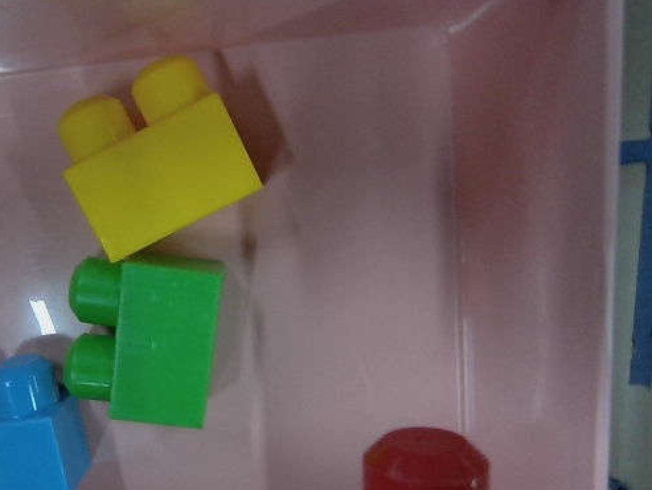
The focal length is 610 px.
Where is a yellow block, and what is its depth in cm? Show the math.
Position in the image: (142, 184)
Endpoints: (74, 193), (228, 115)
Span in pixels = sqrt((228 - 74)**2 + (193 - 115)**2) = 173 px
True span ~ 6.1 cm
Depth = focal length * true span / span in pixels = 610 * 6.1 / 173 = 21.5 cm
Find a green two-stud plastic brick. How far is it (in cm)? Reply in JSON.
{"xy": [148, 370], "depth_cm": 23.3}
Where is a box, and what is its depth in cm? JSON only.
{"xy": [418, 254], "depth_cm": 25.6}
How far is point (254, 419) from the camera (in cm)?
27.4
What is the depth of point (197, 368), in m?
0.234
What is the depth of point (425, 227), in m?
0.253
